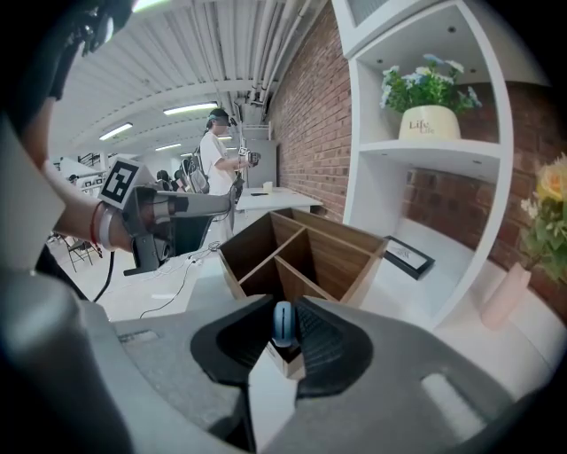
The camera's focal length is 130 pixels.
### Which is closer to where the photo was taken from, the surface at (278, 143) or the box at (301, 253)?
the box at (301, 253)

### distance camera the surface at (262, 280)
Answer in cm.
15.0 cm

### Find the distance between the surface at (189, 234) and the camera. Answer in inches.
7.5 in

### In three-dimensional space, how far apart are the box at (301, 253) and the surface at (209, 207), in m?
0.142 m

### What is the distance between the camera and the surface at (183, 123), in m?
2.901 m

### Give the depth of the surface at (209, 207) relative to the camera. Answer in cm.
16.7 cm

